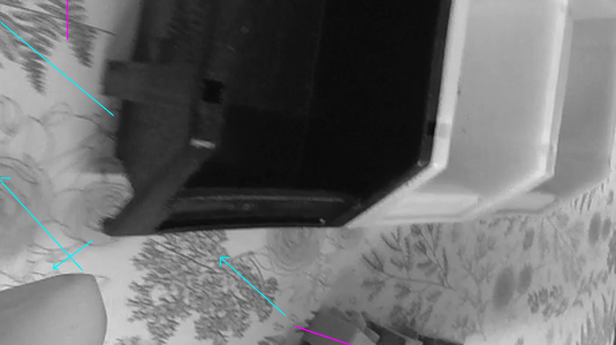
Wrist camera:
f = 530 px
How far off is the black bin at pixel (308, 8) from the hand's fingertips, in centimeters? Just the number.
20.2

